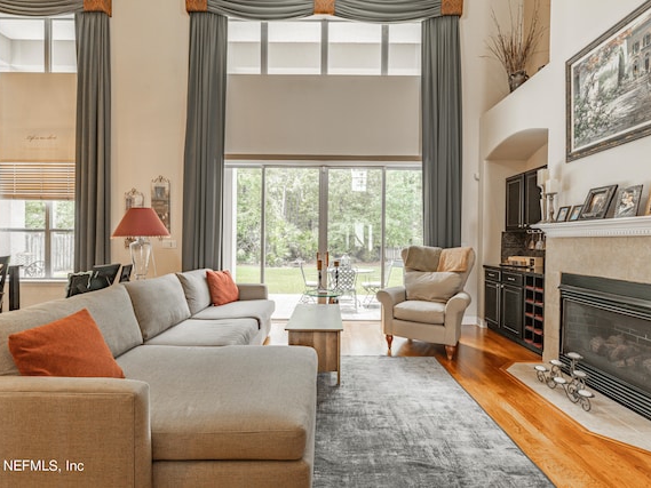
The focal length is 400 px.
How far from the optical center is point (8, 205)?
5569mm

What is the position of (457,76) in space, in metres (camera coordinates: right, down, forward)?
(1.77, -2.27, 5.37)

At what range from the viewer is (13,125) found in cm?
542

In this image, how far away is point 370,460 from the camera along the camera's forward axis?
2.07 meters

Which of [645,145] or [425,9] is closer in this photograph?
[645,145]

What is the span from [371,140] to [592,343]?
3.56 meters

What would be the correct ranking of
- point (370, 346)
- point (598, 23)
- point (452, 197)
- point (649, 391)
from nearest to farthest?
point (649, 391) < point (598, 23) < point (370, 346) < point (452, 197)

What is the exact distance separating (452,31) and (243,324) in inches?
187

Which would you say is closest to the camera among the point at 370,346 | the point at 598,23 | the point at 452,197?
the point at 598,23

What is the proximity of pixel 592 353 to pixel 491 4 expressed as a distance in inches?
186

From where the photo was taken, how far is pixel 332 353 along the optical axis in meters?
3.05

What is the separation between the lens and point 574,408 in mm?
2735

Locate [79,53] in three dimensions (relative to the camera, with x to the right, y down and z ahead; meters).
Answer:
(-3.33, -2.59, 5.37)

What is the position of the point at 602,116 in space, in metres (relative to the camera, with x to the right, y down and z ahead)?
(2.13, -0.99, 3.08)

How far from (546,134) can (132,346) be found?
456cm

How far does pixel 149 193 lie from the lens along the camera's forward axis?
18.0 feet

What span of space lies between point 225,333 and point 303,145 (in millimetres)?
3265

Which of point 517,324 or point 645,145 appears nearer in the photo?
point 645,145

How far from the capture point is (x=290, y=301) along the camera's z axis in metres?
5.86

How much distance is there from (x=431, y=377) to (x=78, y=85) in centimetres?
573

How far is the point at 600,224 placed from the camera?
9.51ft

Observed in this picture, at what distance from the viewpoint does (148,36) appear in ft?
17.9

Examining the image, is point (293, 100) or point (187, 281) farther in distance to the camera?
point (293, 100)
